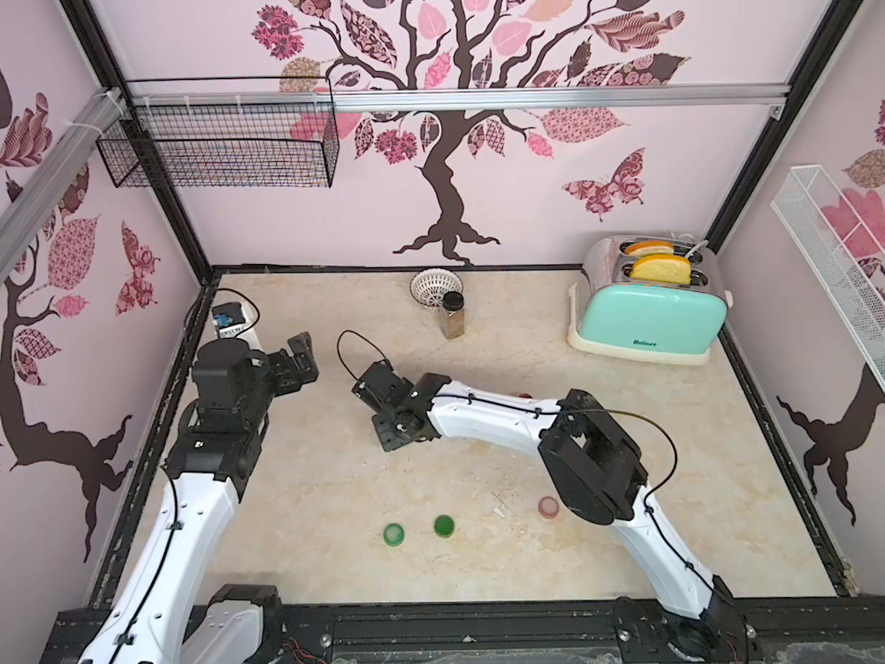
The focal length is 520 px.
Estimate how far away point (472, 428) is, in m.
0.66
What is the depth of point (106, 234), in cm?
87.8
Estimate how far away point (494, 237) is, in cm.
122.4
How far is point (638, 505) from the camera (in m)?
0.59
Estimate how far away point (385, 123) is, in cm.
100.5
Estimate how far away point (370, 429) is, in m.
0.97
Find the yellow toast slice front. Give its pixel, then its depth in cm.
(669, 269), 95.3 cm
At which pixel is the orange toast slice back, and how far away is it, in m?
(643, 247), 0.985 m
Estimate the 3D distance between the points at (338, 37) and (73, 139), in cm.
44.6
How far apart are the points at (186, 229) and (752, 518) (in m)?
1.22
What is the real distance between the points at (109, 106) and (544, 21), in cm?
72.9
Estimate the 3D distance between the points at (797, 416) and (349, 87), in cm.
102.4
